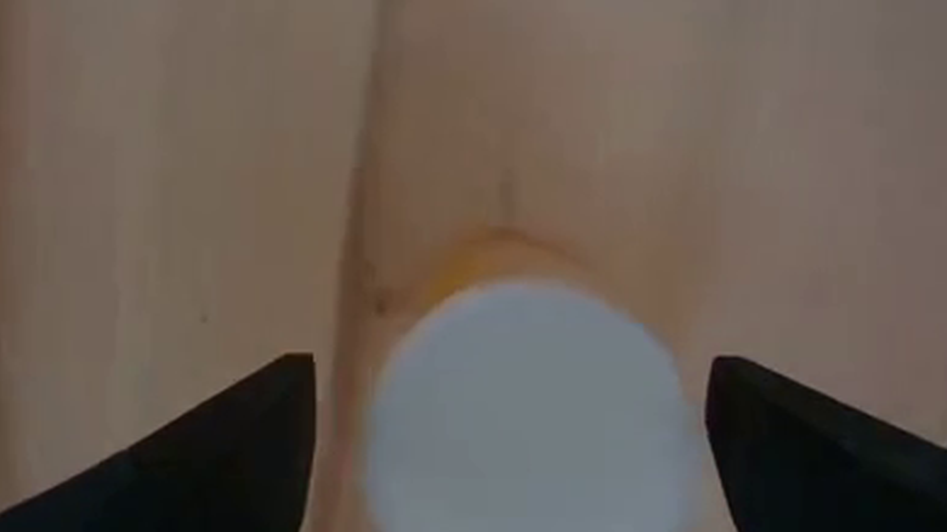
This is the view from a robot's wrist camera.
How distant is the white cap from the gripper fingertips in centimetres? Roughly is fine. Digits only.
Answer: 1
